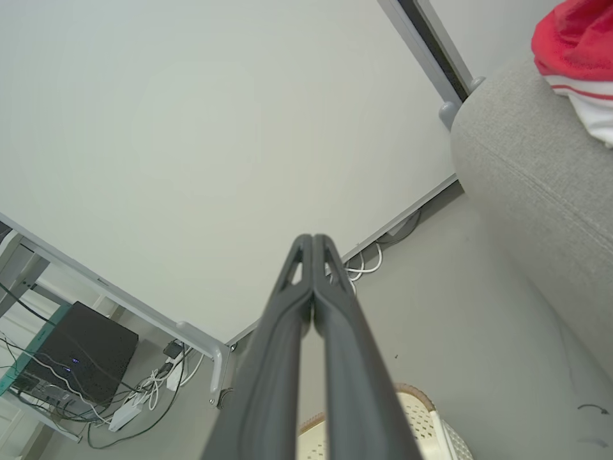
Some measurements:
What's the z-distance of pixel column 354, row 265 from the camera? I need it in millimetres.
954
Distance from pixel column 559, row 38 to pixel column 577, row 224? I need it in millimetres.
150
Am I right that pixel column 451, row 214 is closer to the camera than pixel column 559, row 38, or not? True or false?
false
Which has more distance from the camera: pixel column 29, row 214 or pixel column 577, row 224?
pixel column 29, row 214
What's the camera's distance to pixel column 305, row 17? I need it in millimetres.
583
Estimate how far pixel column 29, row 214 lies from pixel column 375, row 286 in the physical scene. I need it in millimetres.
897
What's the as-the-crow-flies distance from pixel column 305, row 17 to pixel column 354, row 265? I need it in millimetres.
648
